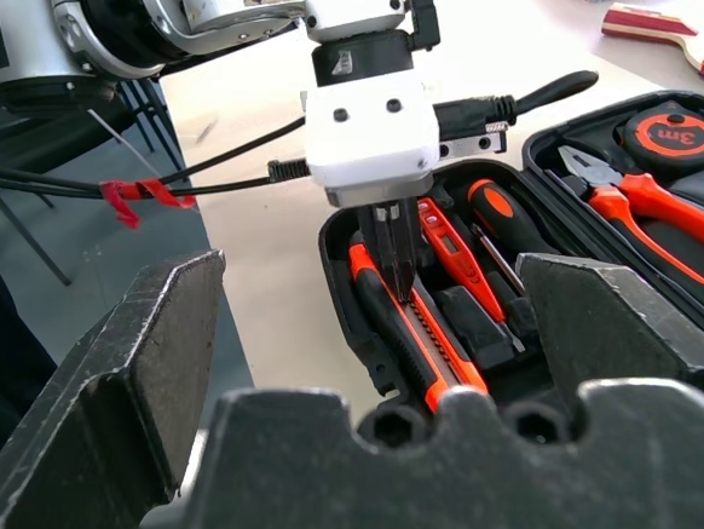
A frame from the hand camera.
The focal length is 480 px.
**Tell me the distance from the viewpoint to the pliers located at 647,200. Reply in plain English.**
About 26.4 cm from the camera.

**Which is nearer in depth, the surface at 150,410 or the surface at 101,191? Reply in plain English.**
Going with the surface at 150,410.

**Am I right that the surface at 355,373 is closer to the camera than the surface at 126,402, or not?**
No.

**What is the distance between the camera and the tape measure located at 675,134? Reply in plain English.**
29.0 cm from the camera.

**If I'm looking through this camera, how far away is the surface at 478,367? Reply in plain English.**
23.1 cm or so.

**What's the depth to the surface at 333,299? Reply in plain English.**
The depth is 27.1 cm.

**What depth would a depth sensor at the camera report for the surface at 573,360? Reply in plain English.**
8.3 cm or so.

